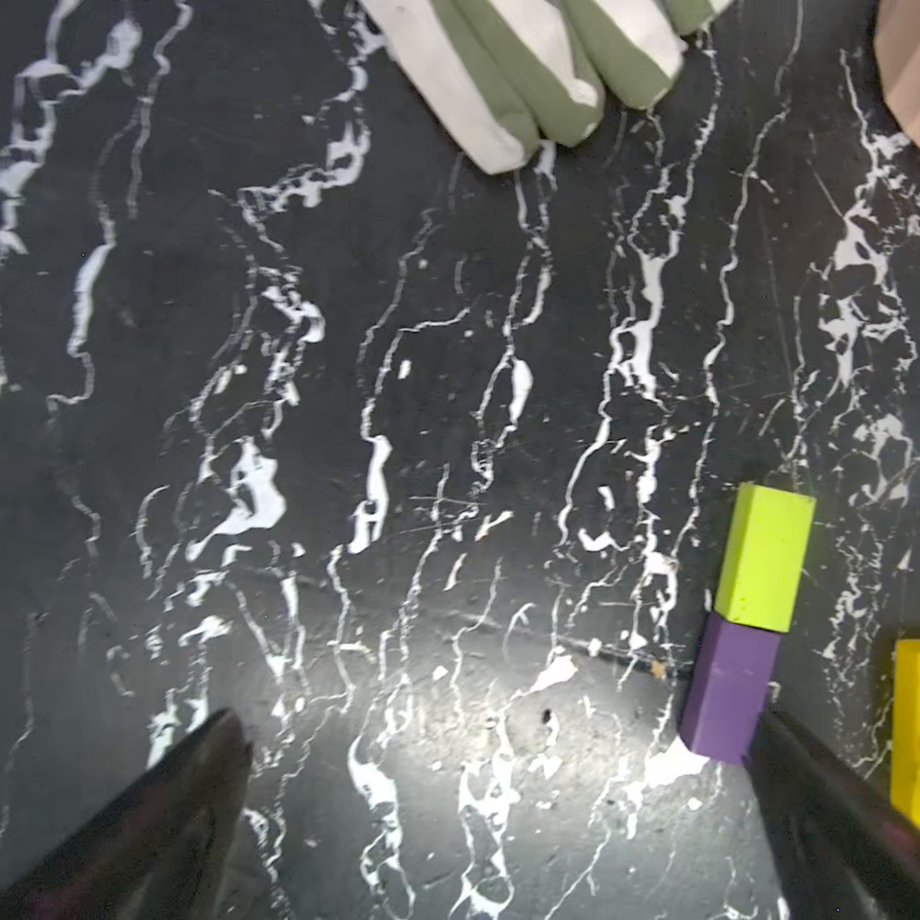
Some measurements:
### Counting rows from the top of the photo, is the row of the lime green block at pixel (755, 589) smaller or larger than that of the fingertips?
Smaller

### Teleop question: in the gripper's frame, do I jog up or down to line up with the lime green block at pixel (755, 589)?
Down

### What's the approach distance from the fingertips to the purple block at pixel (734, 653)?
11.0 cm

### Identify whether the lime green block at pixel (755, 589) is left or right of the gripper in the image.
Right

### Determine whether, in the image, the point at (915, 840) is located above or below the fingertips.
Below

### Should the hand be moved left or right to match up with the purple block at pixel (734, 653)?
Right

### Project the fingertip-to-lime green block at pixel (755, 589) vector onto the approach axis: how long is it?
12.2 cm

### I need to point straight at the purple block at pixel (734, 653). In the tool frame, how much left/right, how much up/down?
10.5 cm right and 9.7 cm down

